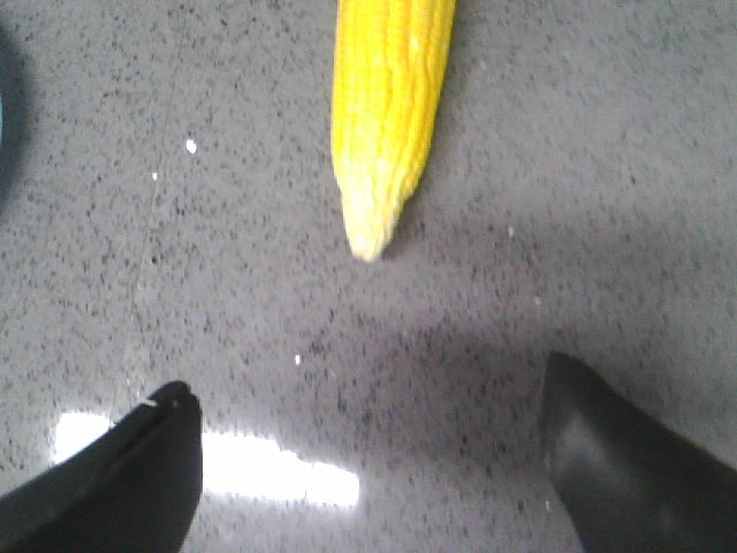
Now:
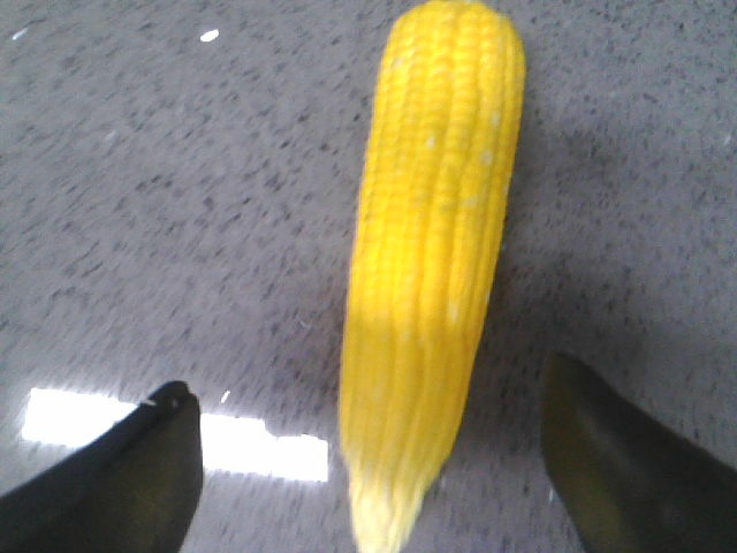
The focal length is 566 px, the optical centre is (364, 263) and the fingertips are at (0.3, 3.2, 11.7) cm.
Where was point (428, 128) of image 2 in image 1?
out of view
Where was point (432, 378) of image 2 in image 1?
[400, 93]
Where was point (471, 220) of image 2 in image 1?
out of view
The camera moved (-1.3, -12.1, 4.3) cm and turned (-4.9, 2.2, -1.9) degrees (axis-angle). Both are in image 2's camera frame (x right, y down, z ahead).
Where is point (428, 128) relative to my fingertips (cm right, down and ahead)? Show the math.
Same point in image 1: out of view, so can't triangulate
Estimated depth: about 17.9 cm
Right of the camera = (x - centre x) * depth / focal length = (428 - 364) * 17.9 / 566 = 2.0 cm
Down from the camera = (y - centre y) * depth / focal length = (128 - 263) * 17.9 / 566 = -4.3 cm
From the fingertips = (right, down, depth) - fingertips = (2.0, -4.3, 17.9) - (0.3, 3.2, 11.7) = (1.7, -7.5, 6.2) cm
If I closed now, would that point be between the fingertips? no
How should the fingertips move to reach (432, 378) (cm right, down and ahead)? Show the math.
Same point in image 1: (400, 93)
Lens distortion: small
Corrected for the turn = (400, 93) rotated by (4.9, -2.2, 1.9) degrees = (386, 40)
Shift in y = 40 - 378 = -338 px
Pixels from centre = 40 - 263 = -223 px
Depth = (focal length * move down - pixels from centre * move ahead) / shift = (566 * (-12.1) - (-223) * 4.3) / (-338) = (-6848.6 - (-958.9)) / (-338) = -5889.7 / (-338) = 17.4 cm
Right of the camera = (x - centre x) * depth / focal length = (432 - 364) * 17.4 / 566 = 2.1 cm
Down from the camera = (y - centre y) * depth / focal length = (378 - 263) * 17.4 / 566 = 3.5 cm
From the fingertips = (right, down, depth) - fingertips = (2.1, 3.5, 17.4) - (0.3, 3.2, 11.7) = (1.8, 0.3, 5.7) cm
If I closed now, would that point be between the fingertips? no
